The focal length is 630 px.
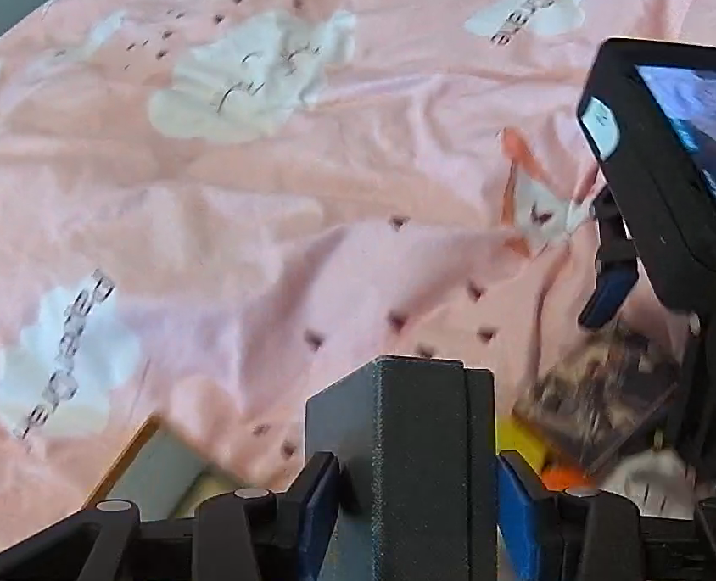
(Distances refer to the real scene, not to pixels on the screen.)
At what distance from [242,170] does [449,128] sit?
0.166 metres

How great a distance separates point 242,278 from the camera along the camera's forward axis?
416 millimetres

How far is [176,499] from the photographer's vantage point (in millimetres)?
310

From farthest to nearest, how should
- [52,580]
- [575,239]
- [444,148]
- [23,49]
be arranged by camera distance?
[23,49], [444,148], [575,239], [52,580]

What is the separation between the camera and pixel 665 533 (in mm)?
83

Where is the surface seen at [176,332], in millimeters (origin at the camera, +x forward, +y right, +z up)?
(420, -125, -28)

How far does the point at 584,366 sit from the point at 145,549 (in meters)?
0.285

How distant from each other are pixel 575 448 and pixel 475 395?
0.192 metres

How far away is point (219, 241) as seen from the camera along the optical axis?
0.441 metres

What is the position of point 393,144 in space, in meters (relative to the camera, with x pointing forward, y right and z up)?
(0.480, 0.026, 0.113)

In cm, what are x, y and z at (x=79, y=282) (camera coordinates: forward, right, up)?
(43.9, -20.8, 0.7)

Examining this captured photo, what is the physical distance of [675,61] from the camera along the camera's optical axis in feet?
0.561

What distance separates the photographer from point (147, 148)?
523 mm

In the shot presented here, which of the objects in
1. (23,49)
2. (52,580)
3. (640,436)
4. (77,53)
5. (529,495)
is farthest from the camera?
(23,49)

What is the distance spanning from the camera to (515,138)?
0.428 m

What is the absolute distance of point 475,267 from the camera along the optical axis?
40.3 centimetres

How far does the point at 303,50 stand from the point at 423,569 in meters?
0.570

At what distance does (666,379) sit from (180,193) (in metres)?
0.358

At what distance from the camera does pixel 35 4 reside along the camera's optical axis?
160.6cm

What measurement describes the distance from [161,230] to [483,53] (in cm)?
30.5

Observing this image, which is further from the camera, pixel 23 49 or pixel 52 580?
pixel 23 49

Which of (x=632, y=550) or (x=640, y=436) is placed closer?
(x=632, y=550)
